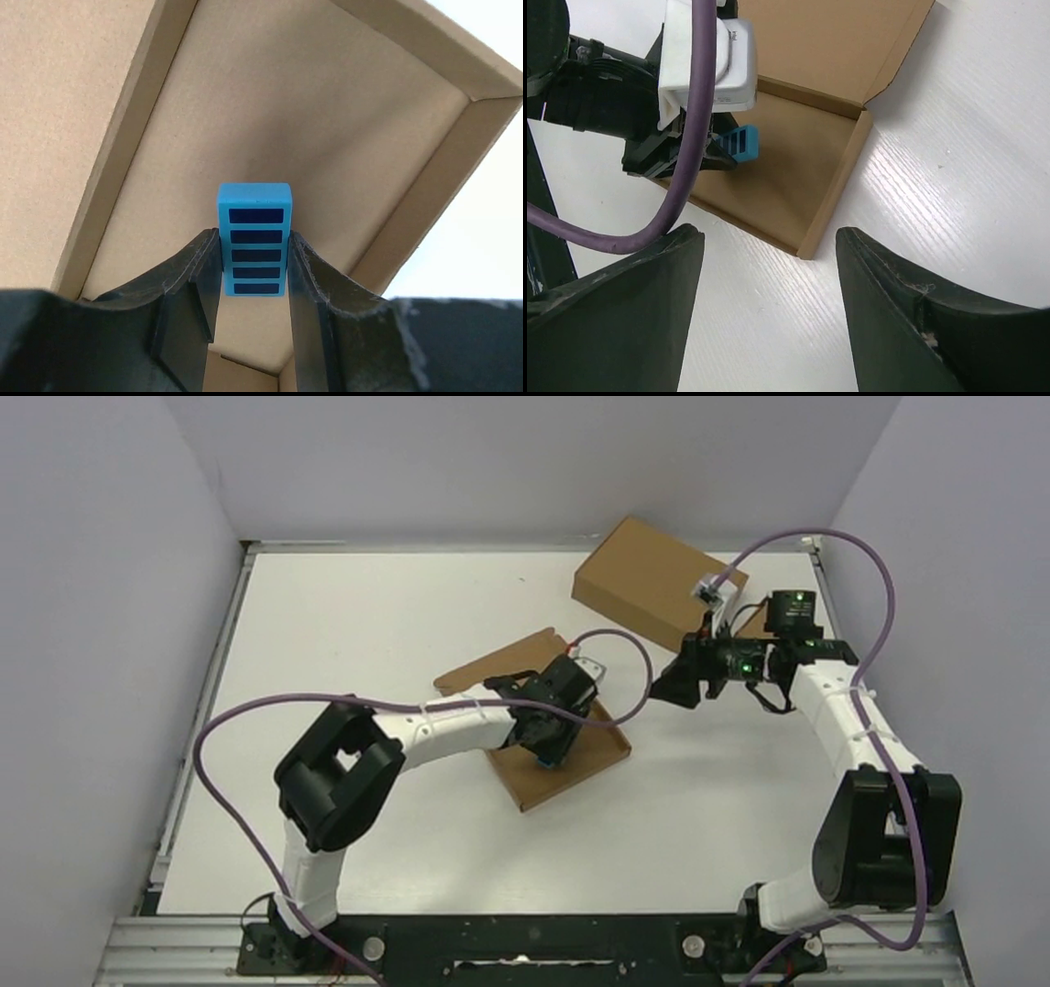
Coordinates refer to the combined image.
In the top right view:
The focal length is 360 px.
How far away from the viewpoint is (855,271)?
0.385 ft

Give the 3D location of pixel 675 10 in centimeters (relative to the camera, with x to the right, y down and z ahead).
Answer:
(-5.5, -9.0, 17.0)

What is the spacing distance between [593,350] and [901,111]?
29.7 cm

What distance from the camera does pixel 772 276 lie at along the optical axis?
12.74 inches

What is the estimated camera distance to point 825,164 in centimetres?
32.5

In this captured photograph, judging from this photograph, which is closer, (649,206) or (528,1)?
(528,1)

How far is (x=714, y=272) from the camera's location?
34.6cm

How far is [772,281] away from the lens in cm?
32.2

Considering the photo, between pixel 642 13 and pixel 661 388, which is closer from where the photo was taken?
pixel 661 388

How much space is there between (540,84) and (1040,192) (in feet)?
1.019

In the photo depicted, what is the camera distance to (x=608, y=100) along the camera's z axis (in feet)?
0.720

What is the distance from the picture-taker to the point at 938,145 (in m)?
0.292

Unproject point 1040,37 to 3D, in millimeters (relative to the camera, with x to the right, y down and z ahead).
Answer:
(193, -122, 279)

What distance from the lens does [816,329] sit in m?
0.301

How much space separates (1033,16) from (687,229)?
31.4cm

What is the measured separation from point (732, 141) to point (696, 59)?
231 millimetres

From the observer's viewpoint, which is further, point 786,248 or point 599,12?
point 599,12
